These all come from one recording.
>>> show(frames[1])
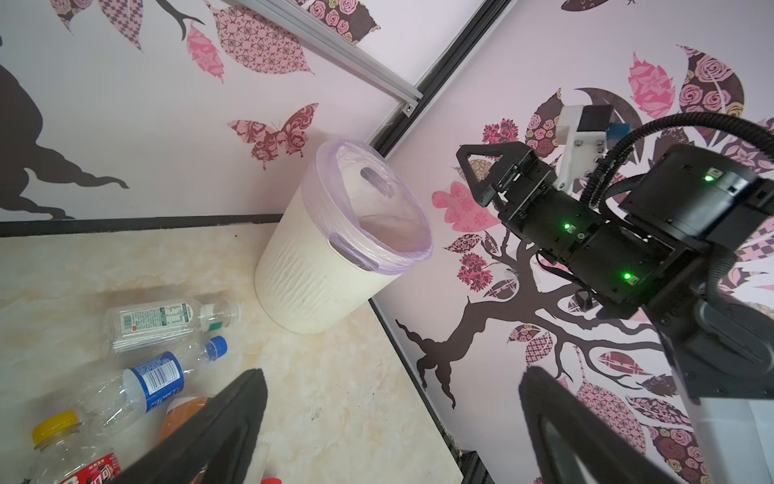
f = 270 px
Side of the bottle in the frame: left.
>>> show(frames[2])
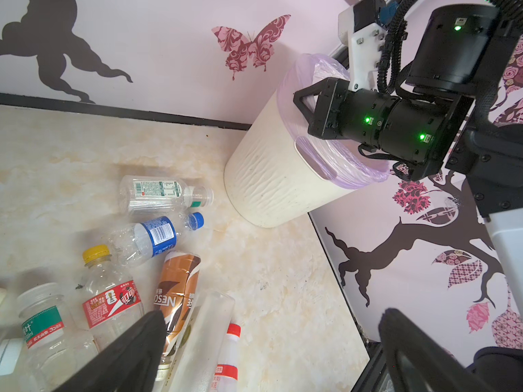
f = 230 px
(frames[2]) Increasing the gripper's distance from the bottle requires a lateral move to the right.
